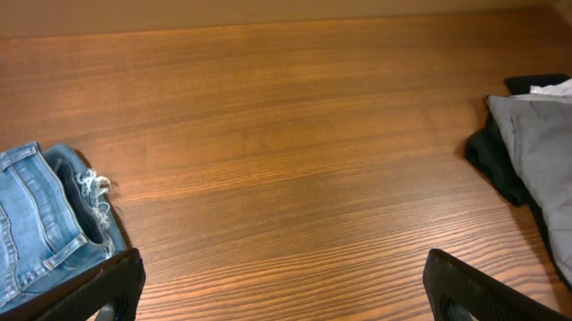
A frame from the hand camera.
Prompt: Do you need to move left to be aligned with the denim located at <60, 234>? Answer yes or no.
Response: yes

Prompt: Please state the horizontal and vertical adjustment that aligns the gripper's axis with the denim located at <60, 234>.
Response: left 27.4 cm, down 16.1 cm

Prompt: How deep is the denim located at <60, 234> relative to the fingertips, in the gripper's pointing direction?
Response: 20.1 cm

